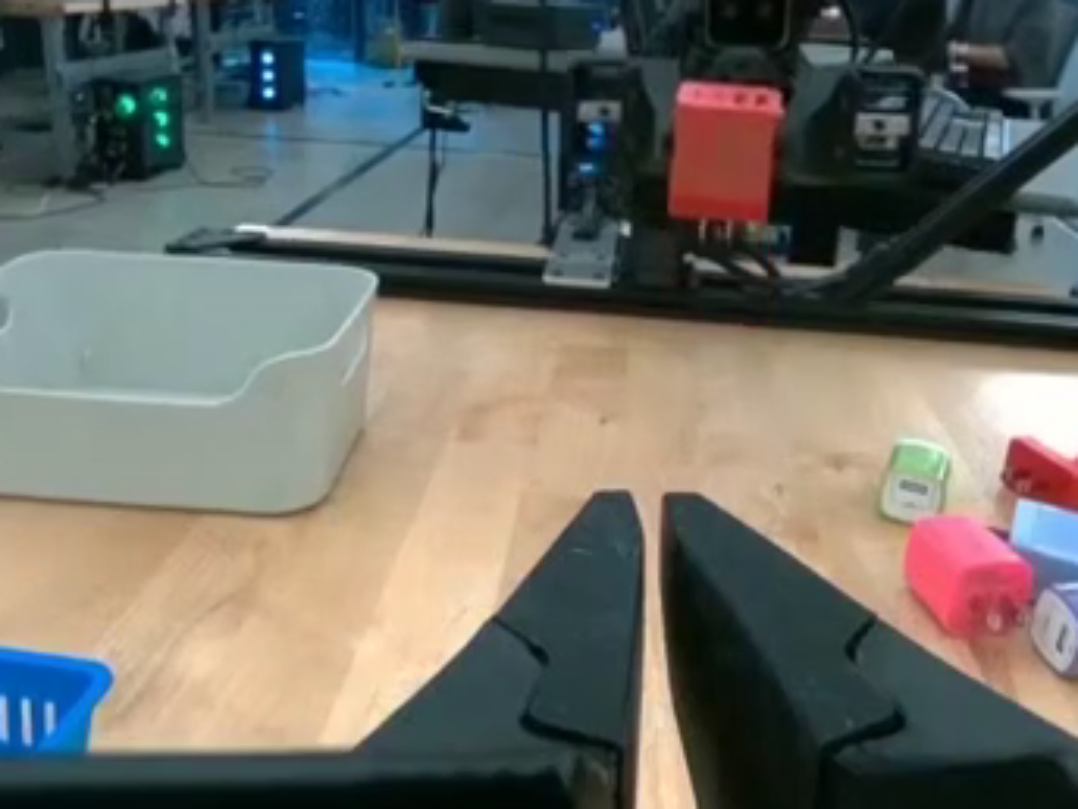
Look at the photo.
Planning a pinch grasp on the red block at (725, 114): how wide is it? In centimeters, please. 4.8 centimeters
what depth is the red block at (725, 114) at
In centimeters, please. 48.1 centimeters
